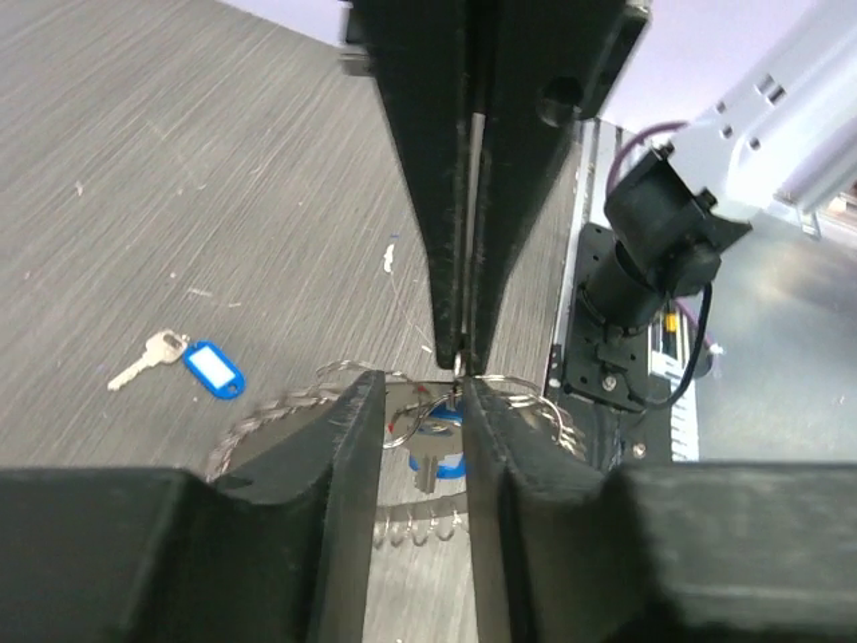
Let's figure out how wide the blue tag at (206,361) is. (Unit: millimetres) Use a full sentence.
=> A gripper closing on the blue tag at (206,361) needs an opening of about 22 mm.
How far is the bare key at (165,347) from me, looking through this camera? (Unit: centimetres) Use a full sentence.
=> The distance between the lens and the bare key at (165,347) is 34.9 cm.
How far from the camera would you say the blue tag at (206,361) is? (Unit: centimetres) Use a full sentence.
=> The distance from the camera to the blue tag at (206,361) is 34.9 cm.
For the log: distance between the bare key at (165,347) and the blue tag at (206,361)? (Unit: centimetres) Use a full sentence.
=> Measured in 3D, the distance from the bare key at (165,347) to the blue tag at (206,361) is 3.0 cm.
